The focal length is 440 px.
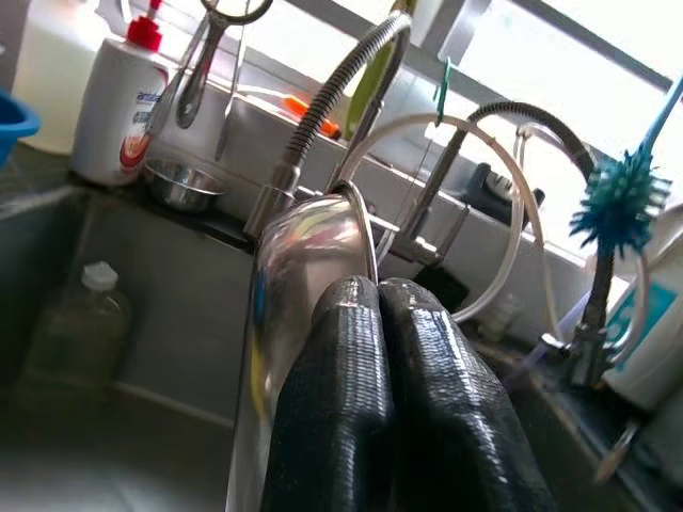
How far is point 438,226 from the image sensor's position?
1.632 feet

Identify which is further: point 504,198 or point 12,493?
point 504,198

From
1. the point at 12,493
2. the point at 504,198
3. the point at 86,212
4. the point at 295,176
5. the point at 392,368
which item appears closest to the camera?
the point at 392,368

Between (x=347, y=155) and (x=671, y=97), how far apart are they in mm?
306

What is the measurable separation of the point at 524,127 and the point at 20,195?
47.6 cm

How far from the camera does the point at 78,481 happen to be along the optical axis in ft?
1.299

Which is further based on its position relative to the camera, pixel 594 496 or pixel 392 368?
pixel 594 496

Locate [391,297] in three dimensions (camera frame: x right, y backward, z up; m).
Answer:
(0.009, -0.082, -0.008)

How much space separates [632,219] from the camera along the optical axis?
32.8 centimetres

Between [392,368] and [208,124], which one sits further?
[208,124]

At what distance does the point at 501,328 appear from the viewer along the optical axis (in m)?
0.532

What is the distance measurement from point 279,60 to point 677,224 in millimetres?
493

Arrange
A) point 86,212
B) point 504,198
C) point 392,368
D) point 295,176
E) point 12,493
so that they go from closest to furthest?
point 392,368 < point 295,176 < point 12,493 < point 86,212 < point 504,198

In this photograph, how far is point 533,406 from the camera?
47.8cm

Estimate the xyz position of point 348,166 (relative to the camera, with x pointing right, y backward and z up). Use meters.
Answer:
(0.003, -0.451, 0.095)

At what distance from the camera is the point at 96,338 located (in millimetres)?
426

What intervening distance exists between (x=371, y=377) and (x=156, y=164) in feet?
1.567

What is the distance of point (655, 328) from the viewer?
1.473 ft

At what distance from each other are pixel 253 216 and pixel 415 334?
8.75 inches

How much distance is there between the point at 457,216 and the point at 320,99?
0.265 m

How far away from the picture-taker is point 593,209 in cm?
33.2

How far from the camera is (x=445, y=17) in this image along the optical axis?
1.563 feet

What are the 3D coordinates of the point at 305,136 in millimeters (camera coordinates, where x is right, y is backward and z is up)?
(-26, -284, 81)
